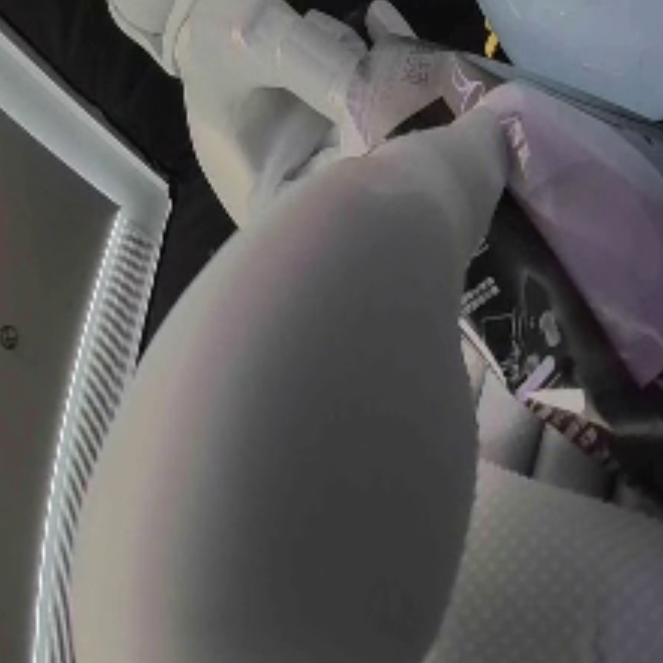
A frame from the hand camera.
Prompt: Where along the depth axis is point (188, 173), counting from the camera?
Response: 177.1 centimetres

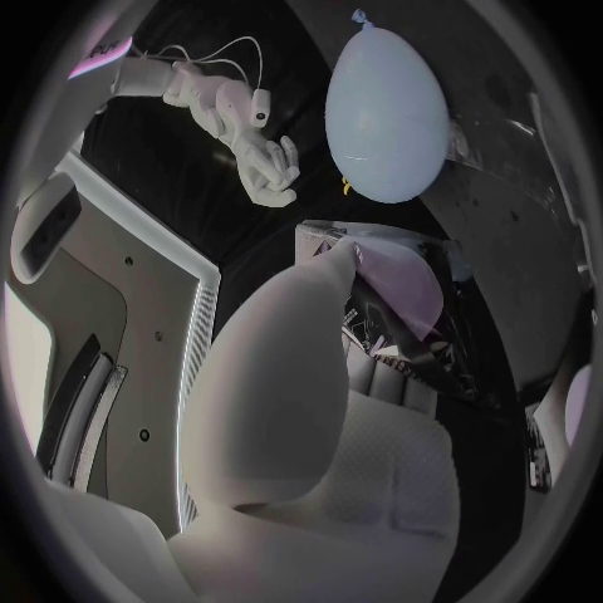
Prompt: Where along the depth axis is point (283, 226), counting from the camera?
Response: 125.0 centimetres

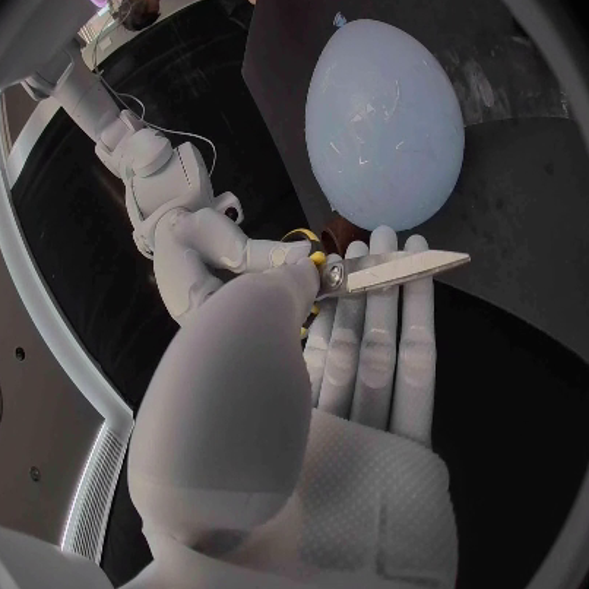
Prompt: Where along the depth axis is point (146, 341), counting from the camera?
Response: 110.6 centimetres

